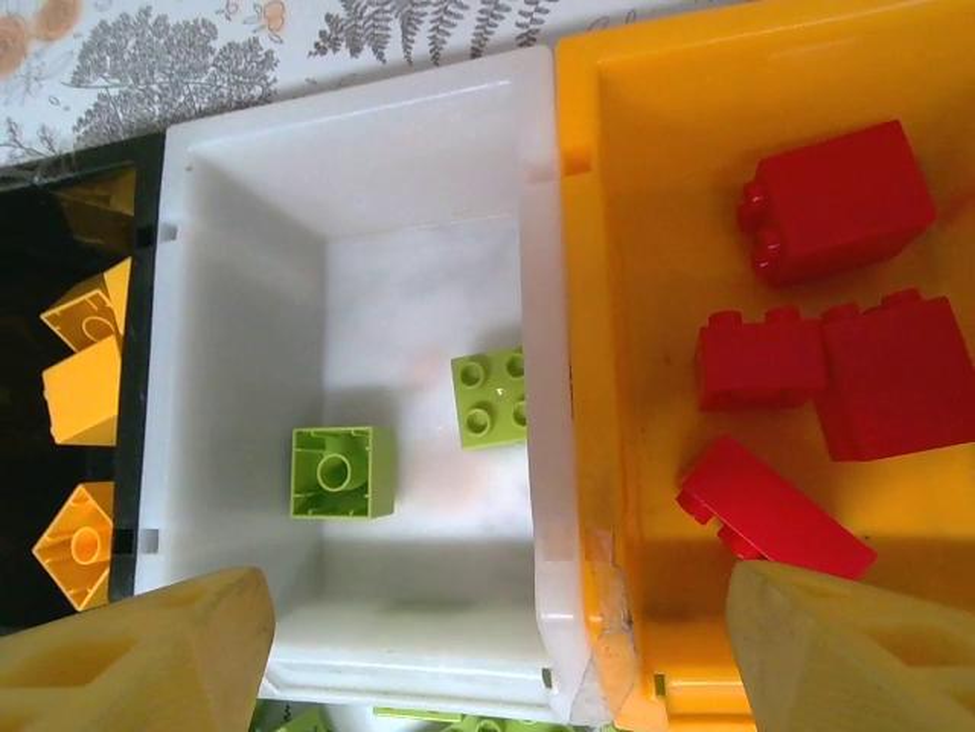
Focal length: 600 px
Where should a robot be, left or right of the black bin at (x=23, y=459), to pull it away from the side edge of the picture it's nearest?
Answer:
right
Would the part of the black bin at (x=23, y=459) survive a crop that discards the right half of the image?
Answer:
yes
